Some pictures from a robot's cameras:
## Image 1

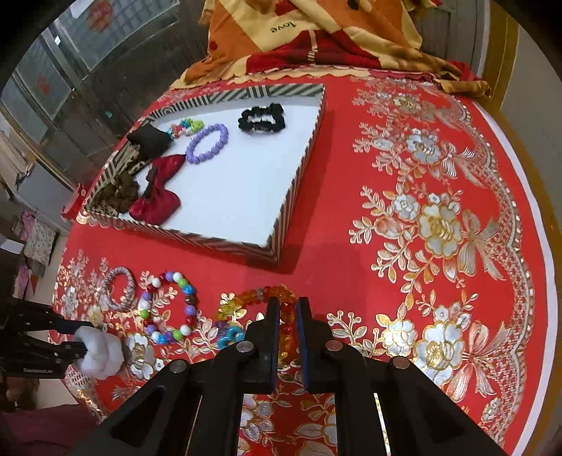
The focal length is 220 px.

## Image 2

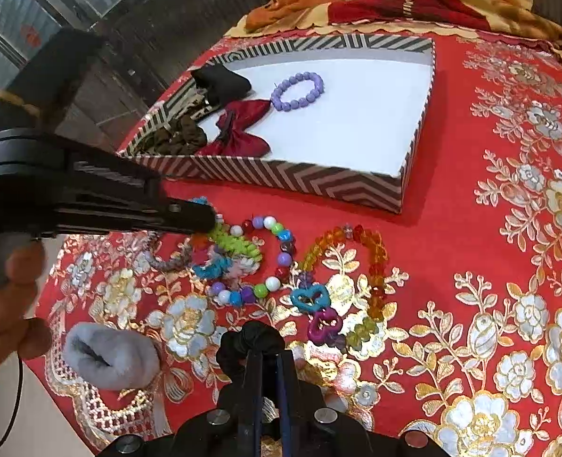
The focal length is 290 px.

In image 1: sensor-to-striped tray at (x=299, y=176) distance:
16 cm.
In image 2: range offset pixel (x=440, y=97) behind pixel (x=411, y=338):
10 cm.
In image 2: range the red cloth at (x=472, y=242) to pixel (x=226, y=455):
18 cm.
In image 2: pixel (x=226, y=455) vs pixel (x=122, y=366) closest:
Pixel (x=226, y=455).
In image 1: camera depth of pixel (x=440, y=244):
15 cm.
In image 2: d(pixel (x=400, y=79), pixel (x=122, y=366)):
36 cm.
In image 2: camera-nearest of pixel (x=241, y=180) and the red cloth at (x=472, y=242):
The red cloth at (x=472, y=242).
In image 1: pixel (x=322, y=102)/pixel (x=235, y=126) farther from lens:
Pixel (x=235, y=126).
